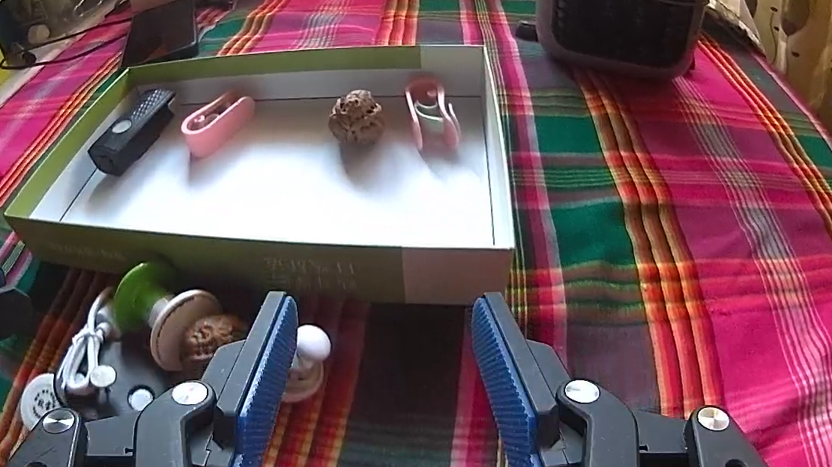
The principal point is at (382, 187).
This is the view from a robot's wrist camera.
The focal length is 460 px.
Q1. Identify the walnut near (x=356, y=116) and give its position relative to the camera as x, y, z in m, using the axes x right, y down, z forward.
A1. (-0.012, -0.036, 0.230)

